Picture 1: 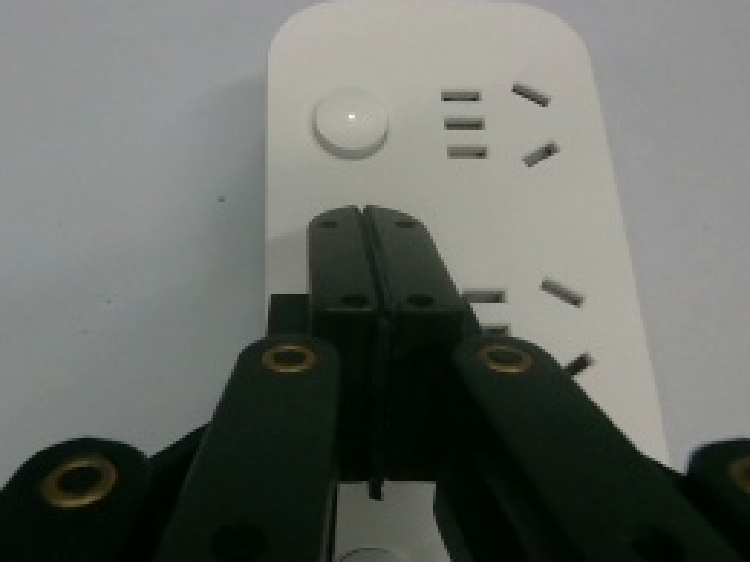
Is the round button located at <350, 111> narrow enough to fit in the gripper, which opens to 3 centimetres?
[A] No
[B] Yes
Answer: B
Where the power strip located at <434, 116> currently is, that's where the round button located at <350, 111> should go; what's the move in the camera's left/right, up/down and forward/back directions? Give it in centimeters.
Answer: right: 1.7 centimetres, down: 0.1 centimetres, forward: 0.2 centimetres
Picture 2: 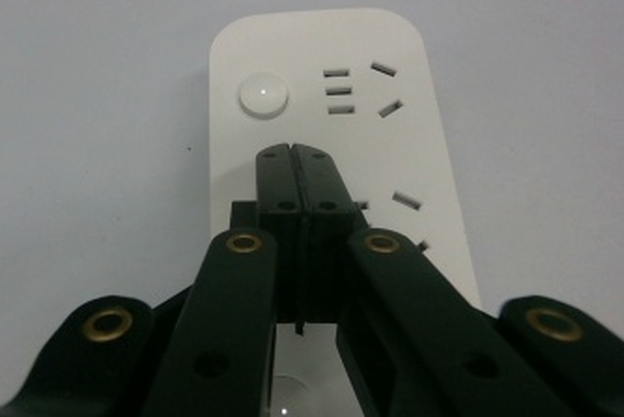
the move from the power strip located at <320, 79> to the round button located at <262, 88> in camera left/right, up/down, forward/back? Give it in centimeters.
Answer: left: 1.8 centimetres, down: 0.4 centimetres, back: 0.2 centimetres
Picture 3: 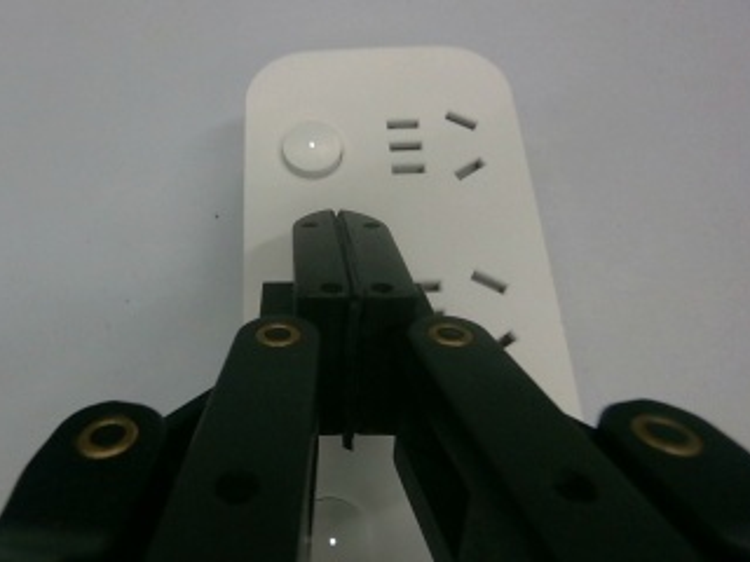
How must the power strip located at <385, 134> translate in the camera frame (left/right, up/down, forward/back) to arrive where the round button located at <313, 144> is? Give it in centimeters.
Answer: left: 1.8 centimetres, down: 0.3 centimetres, back: 0.2 centimetres
